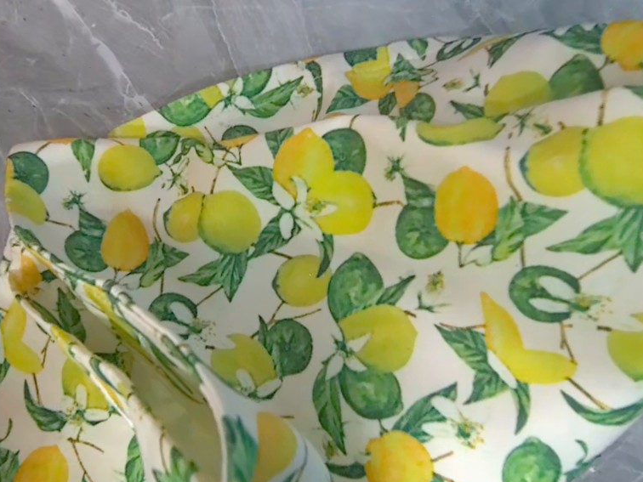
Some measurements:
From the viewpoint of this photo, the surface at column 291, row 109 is 25.0 centimeters away.
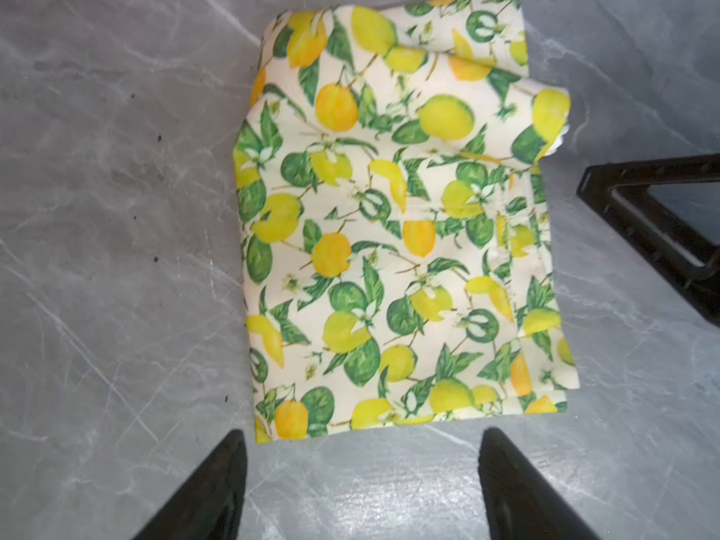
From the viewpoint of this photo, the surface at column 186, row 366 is 22.0 centimeters away.
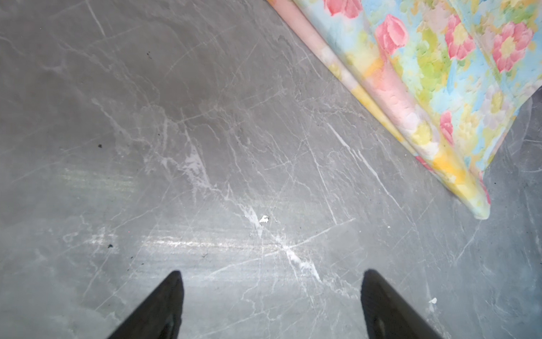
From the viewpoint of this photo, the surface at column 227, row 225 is 18.6 centimeters away.
